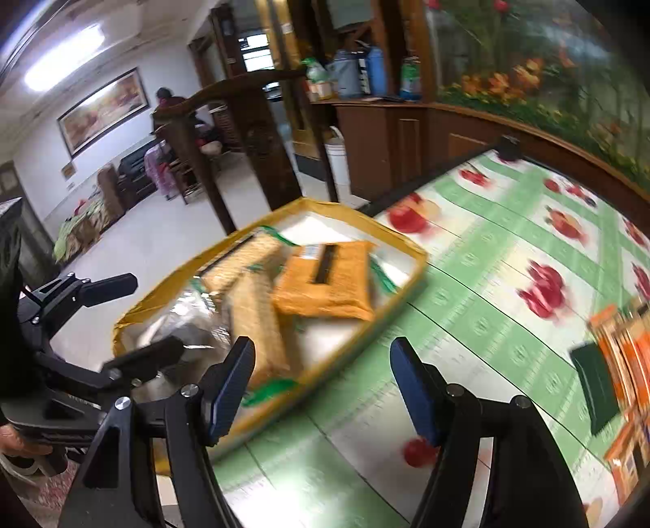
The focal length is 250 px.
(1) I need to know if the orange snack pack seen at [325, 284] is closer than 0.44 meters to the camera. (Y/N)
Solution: Y
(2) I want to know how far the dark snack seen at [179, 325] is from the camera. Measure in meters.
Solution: 0.189 meters
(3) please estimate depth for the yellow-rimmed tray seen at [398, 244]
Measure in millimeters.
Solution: 220 millimeters
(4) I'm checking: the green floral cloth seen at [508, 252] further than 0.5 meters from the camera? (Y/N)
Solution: N
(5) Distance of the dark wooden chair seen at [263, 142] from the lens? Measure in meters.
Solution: 0.559 meters
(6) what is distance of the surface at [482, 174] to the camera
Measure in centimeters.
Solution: 37.7 centimeters
